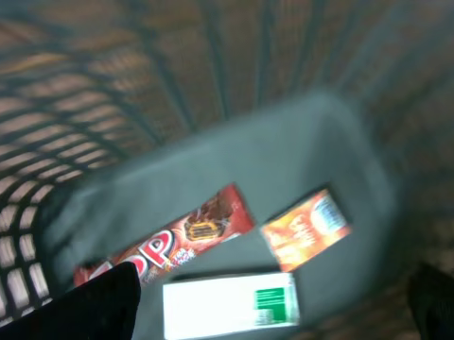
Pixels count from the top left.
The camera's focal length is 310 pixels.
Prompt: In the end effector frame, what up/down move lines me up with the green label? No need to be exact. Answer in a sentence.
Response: The TCP, moving up or down in the tool frame to center on the green label, needs to go 18 cm down.

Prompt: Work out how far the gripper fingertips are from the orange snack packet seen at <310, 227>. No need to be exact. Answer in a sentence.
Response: The orange snack packet seen at <310, 227> is located 22 cm from the end effector's fingertips.

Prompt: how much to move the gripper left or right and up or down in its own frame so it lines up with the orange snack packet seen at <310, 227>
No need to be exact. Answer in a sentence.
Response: The sideways and vertical offset from the gripper's axis to the orange snack packet seen at <310, 227> is 4 cm to the right and 11 cm down.

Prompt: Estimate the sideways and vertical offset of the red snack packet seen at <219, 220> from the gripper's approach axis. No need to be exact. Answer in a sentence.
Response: The alignment correction needed for the red snack packet seen at <219, 220> in the gripper's frame is 5 cm to the left and 11 cm down.

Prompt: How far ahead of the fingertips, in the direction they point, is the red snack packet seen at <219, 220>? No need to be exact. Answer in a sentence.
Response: The gripper's remaining advance to be level with the red snack packet seen at <219, 220> is 19 cm.

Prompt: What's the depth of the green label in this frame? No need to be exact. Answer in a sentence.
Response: The distance between the lens and the green label is 30 cm.

